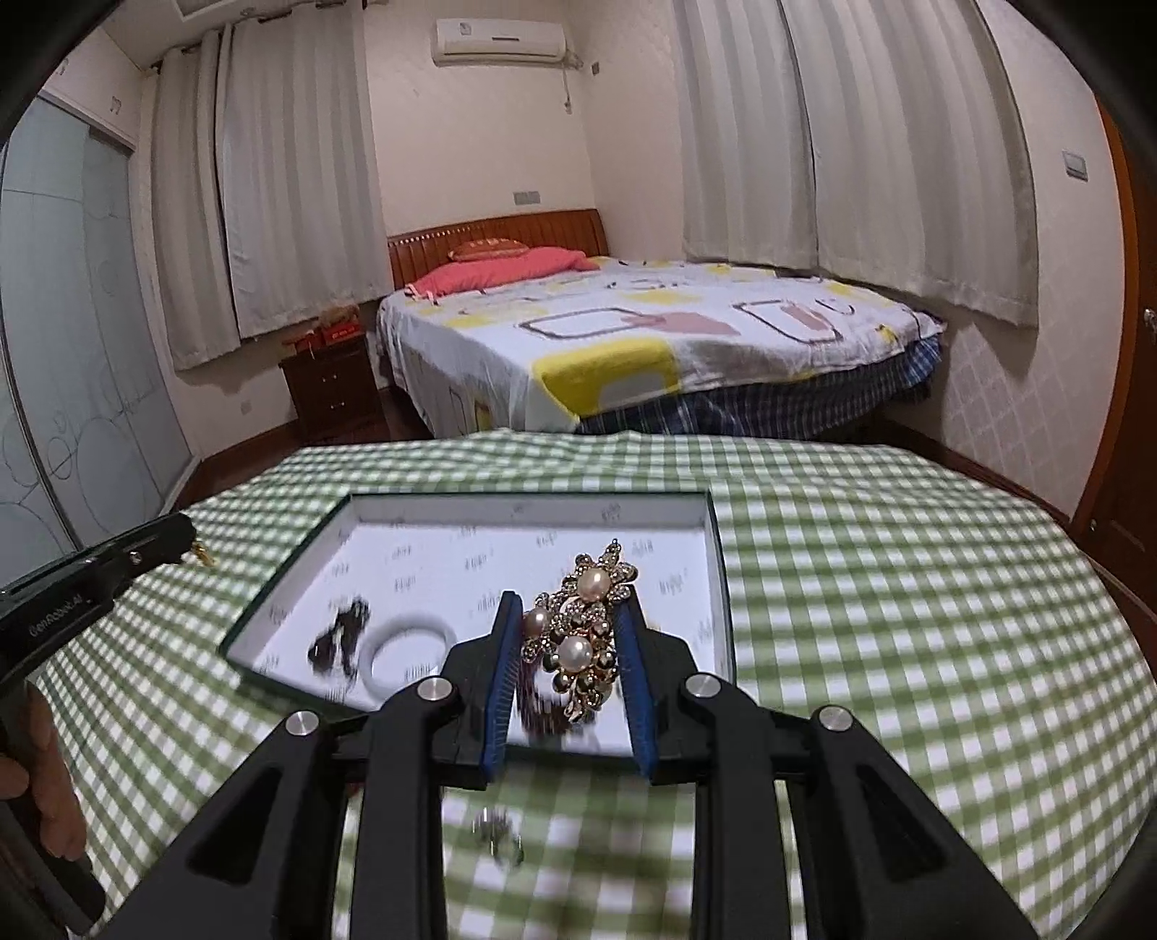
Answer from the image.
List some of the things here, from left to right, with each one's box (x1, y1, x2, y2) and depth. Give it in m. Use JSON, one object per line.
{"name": "white tray", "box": [221, 493, 734, 756], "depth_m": 0.353}
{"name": "wooden nightstand", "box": [279, 336, 385, 443], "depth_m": 1.995}
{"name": "black hair clip", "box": [307, 597, 370, 680], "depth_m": 0.284}
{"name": "silver ring", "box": [358, 614, 457, 701], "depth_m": 0.278}
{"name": "bed", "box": [377, 210, 944, 439], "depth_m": 0.619}
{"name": "red pillow", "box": [406, 247, 599, 300], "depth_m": 1.927}
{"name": "red pillow", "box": [448, 238, 530, 262], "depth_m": 2.044}

